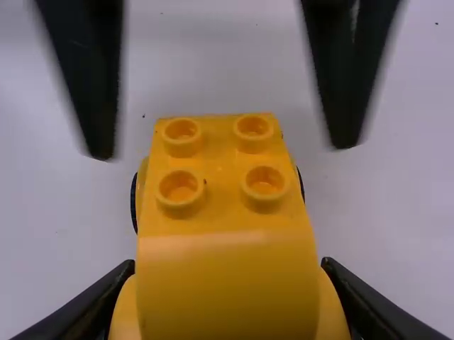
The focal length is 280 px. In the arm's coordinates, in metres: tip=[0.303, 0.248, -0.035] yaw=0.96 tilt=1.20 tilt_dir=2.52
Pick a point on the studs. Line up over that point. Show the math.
Studs: at (181, 187)
Where the gripper would land: (229, 275)
Offset right in the image ~ -0.011 m
Offset up in the image ~ -0.002 m
Image right, in the arm's axes = (cos(yaw), sin(yaw)) = (cos(0.96), sin(0.96)) = (0.574, 0.819)
Image up, in the arm's axes = (-sin(yaw), cos(yaw)) = (-0.819, 0.574)
Move = offset right * image right + offset up * image up = -0.011 * (0.574, 0.819) + (-0.002) * (-0.819, 0.574) = (-0.005, -0.010) m
Target = tip + move = (0.303, 0.248) + (-0.005, -0.010) = (0.298, 0.238) m
Length of the move = sqrt((-0.005)**2 + (-0.010)**2) = 0.011 m
Lined up to begin with (within 0.02 m)? 0.011 < 0.02, so yes
